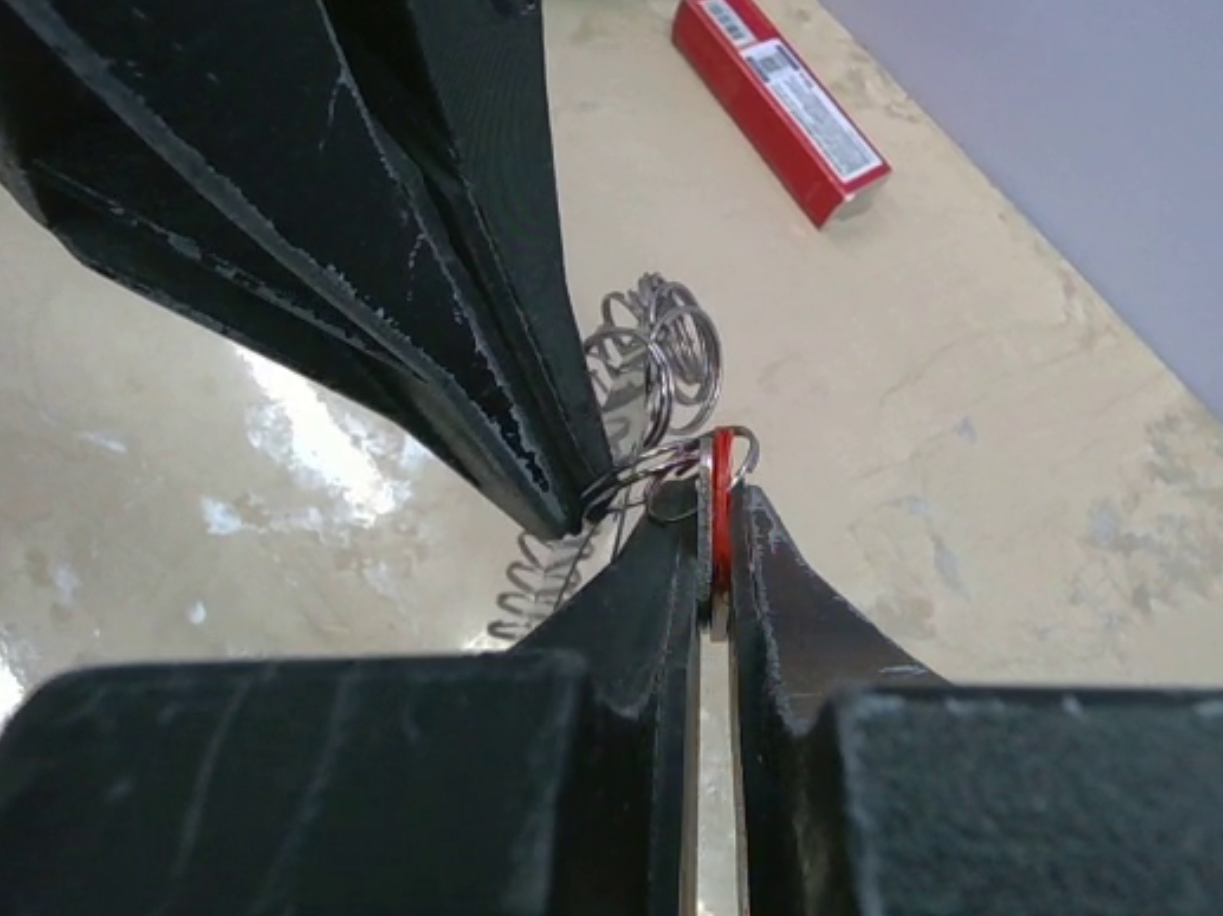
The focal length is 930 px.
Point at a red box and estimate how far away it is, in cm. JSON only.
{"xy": [777, 100], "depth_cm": 62.9}
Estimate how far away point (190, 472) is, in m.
0.466
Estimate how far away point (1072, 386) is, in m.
0.655
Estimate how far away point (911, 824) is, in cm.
3.1
